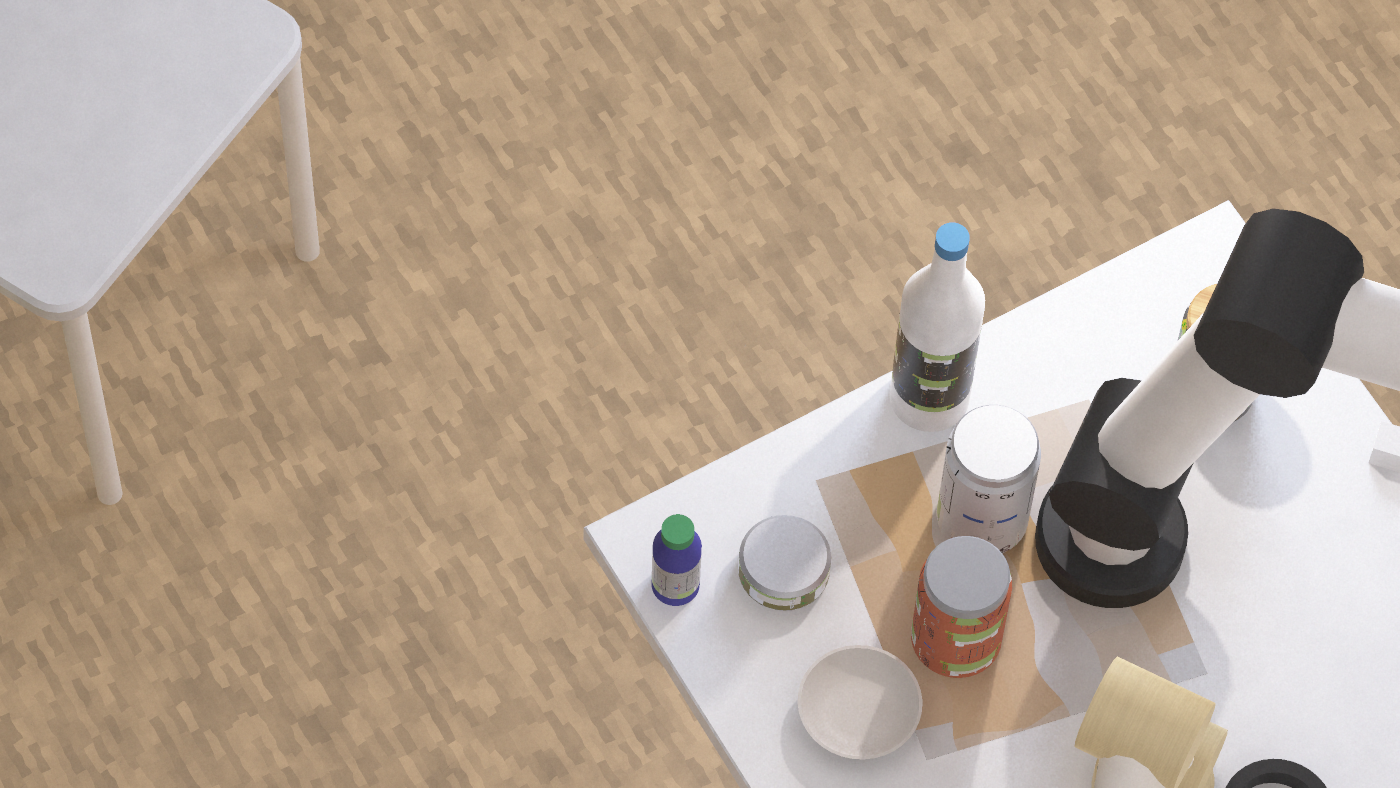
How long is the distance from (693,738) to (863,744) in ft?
2.874

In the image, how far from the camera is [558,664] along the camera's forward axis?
500.3 centimetres

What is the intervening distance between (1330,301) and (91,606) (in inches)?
71.24

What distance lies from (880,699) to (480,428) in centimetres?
111.8

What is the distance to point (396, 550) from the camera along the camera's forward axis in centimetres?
506.4

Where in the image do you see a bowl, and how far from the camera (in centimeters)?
(859, 702), 412.6 centimeters

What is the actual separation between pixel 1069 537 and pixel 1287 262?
1.831 ft

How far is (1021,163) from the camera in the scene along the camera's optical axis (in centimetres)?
532.1

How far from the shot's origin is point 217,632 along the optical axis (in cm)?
501.1

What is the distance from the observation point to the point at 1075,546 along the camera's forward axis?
4.171m

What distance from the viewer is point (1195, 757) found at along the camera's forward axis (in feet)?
13.017

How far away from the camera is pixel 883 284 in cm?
523.9

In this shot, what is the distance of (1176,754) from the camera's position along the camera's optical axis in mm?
3682

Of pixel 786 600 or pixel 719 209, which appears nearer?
pixel 786 600

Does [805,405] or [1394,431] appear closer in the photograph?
[1394,431]

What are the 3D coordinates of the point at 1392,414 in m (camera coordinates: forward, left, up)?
(5.175, -0.792, -0.023)

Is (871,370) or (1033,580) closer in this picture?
(1033,580)

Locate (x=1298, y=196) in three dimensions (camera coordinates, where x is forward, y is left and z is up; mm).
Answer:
(5308, -702, 232)
